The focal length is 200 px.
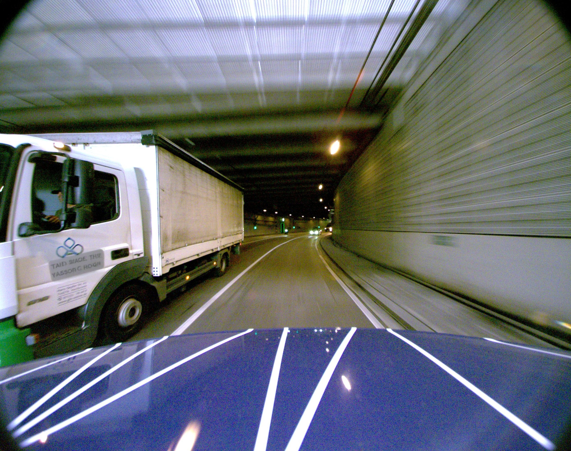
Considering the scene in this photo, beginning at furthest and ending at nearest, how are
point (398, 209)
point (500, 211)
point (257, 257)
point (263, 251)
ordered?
1. point (263, 251)
2. point (257, 257)
3. point (398, 209)
4. point (500, 211)

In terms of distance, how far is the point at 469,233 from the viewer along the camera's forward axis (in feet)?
11.6

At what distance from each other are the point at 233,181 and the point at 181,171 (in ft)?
34.2

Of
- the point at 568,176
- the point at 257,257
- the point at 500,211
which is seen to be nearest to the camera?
the point at 568,176

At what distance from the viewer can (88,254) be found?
228 cm

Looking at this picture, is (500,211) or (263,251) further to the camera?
(263,251)

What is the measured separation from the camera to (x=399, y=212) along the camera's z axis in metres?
5.96

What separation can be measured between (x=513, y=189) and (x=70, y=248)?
5.54 meters

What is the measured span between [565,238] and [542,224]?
269 millimetres

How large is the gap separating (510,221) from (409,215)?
2544mm

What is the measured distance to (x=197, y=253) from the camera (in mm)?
4385

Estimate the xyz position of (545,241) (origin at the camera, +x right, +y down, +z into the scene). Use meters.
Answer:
(3.21, 0.18, 2.48)

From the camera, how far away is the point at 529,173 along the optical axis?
103 inches

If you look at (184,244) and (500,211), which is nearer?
(500,211)

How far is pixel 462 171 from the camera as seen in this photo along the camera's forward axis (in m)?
3.65

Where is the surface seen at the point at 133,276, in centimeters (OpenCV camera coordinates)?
(-219, 70, 287)

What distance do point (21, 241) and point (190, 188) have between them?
2656 mm

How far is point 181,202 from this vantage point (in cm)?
381

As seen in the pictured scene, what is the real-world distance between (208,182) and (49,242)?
328cm

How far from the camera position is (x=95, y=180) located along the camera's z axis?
2.43 meters

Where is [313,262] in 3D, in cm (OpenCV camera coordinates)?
(126, 165, 949)

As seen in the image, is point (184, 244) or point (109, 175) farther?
point (184, 244)

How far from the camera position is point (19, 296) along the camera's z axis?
1.71m
